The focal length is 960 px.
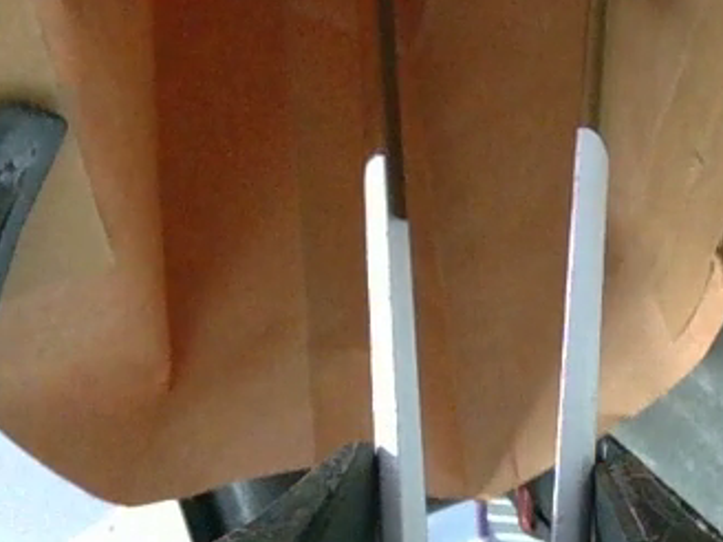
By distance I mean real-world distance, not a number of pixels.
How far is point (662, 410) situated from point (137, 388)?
174mm

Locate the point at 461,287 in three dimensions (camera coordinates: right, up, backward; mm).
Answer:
(31, -5, -289)

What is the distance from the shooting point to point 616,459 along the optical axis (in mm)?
129

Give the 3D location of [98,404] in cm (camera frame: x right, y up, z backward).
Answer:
(-6.8, -3.6, -26.5)

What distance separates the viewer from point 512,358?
28.3cm

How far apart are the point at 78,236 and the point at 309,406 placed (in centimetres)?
8.0

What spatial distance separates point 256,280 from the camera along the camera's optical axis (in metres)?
0.283

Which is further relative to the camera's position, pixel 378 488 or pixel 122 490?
pixel 122 490

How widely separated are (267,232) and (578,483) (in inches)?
6.63

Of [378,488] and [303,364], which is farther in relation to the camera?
[303,364]

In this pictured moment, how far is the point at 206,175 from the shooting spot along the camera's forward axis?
28.9 centimetres

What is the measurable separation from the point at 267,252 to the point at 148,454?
65mm

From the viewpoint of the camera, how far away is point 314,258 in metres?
0.285

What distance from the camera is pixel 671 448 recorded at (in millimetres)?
322

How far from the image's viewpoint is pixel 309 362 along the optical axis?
279 millimetres

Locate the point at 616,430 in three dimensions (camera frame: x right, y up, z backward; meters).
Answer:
(0.099, -0.062, -0.360)

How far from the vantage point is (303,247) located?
0.938ft

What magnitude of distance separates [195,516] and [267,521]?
0.317m

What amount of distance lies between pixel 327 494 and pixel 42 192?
12.7 centimetres

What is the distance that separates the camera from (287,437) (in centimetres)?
27.5
